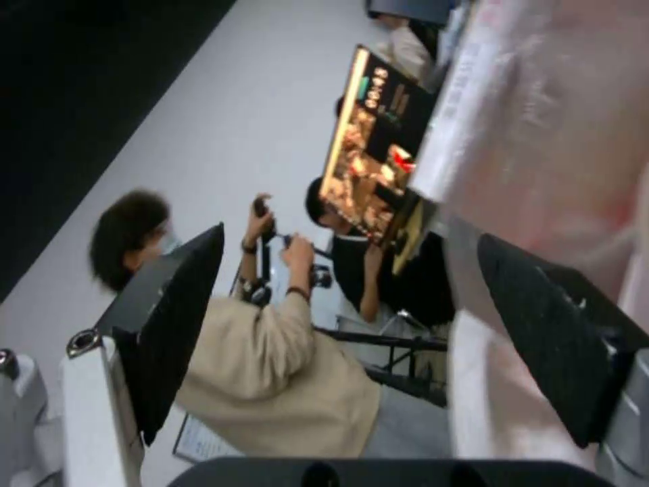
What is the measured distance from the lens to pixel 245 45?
13.781 ft

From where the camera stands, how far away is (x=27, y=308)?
2.556m

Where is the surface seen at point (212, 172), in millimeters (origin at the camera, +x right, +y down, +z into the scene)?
(-1149, -547, 3416)

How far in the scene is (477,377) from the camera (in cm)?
25.3

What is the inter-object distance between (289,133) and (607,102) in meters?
3.612

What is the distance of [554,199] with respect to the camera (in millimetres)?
328

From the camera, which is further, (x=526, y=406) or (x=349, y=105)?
(x=349, y=105)

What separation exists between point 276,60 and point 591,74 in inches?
167.12

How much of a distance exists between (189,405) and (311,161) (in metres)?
2.957

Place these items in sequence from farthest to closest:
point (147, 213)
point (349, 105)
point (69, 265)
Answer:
point (69, 265)
point (349, 105)
point (147, 213)

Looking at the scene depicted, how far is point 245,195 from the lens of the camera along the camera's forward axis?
3.344 metres

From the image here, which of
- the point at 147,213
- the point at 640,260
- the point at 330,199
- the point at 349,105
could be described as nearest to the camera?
the point at 640,260

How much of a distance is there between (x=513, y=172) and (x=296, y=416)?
0.680m

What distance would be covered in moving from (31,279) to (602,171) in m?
3.570

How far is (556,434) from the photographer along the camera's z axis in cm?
25.2

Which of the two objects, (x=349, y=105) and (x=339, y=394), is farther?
(x=349, y=105)

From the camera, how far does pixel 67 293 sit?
2642 mm

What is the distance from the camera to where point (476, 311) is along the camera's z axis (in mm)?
274

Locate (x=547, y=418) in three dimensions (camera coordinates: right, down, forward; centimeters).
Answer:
(18.0, 10.5, 25.9)

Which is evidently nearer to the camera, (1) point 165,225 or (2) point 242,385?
(2) point 242,385

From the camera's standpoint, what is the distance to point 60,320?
8.339 ft

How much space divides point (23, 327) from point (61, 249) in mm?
544

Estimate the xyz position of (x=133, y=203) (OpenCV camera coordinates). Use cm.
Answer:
(-56.7, -8.9, 97.7)
